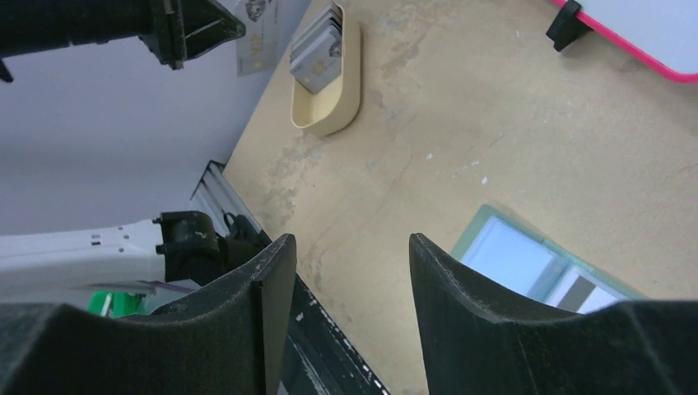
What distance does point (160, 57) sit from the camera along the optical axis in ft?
0.969

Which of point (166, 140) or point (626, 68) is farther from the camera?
point (166, 140)

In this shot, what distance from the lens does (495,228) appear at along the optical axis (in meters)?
0.310

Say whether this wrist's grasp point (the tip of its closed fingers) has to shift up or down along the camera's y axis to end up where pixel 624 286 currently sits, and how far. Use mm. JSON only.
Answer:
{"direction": "down", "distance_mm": 46}

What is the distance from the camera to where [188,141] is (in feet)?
2.279

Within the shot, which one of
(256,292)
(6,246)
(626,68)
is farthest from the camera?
(6,246)

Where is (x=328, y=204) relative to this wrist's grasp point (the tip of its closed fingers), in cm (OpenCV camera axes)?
(-3.6, -1.4, 33.5)

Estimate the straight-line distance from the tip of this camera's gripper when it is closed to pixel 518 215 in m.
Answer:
0.224

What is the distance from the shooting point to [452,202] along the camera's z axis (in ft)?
1.194

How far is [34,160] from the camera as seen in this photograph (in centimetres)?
56.5

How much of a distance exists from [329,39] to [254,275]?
45.3cm

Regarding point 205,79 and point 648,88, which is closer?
point 648,88

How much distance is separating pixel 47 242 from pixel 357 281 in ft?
1.108

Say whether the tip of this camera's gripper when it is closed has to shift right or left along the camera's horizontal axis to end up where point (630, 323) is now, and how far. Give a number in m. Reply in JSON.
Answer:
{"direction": "right", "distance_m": 0.028}

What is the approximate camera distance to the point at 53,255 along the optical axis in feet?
1.212

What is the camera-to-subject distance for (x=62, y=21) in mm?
243

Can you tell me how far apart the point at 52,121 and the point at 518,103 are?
66.9 cm

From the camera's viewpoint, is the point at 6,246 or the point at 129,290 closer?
the point at 6,246

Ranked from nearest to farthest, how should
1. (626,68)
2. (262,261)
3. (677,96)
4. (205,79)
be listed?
(262,261), (677,96), (626,68), (205,79)

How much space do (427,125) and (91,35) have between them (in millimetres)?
315

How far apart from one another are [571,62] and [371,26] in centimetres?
28.8

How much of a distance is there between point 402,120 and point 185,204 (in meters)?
0.539

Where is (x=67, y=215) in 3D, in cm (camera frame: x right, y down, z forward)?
(-51.7, 2.1, 63.3)

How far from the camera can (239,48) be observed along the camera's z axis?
14.97 inches

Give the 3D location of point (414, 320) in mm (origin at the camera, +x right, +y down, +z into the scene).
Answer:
(59, 118, 362)

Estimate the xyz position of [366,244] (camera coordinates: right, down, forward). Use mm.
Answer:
(13, 49, 425)

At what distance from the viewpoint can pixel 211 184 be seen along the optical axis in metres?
0.717
